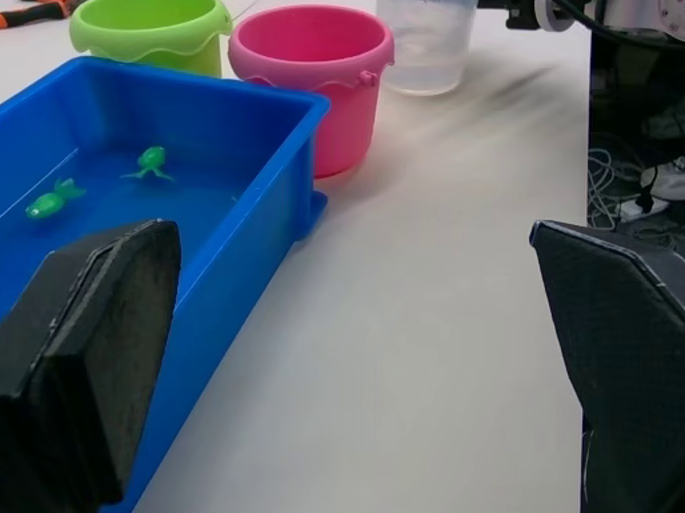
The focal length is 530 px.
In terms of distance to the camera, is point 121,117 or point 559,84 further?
point 559,84

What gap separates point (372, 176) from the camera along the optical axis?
37.8cm

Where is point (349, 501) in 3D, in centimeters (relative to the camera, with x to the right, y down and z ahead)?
(0.3, 10.0, 20.9)

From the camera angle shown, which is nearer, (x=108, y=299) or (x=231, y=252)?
(x=108, y=299)

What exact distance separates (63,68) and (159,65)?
0.061 meters

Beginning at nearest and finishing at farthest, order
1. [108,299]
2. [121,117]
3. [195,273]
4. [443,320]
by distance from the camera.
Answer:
[108,299] → [195,273] → [443,320] → [121,117]

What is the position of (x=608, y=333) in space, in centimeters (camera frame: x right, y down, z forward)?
(3.8, 1.1, 7.6)

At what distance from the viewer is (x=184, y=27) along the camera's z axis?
342 millimetres

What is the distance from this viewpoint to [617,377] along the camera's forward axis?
0.243 feet

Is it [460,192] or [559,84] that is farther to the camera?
[559,84]

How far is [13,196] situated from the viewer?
304mm

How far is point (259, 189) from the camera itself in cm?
23.4

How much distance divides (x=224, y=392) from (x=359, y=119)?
19.8 cm

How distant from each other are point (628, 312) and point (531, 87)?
0.447 m

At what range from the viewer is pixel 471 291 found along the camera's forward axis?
0.978 ft

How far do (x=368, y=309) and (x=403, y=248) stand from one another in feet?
0.185

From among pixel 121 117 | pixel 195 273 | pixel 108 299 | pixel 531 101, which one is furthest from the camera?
pixel 531 101

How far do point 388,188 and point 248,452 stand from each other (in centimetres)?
21.1

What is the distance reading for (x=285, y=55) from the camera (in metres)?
0.381

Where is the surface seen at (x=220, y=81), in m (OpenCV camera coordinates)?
(-0.076, -0.108, 0.318)

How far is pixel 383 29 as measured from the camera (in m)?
0.343

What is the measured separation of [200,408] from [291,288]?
87 millimetres

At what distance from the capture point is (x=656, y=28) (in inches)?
14.39
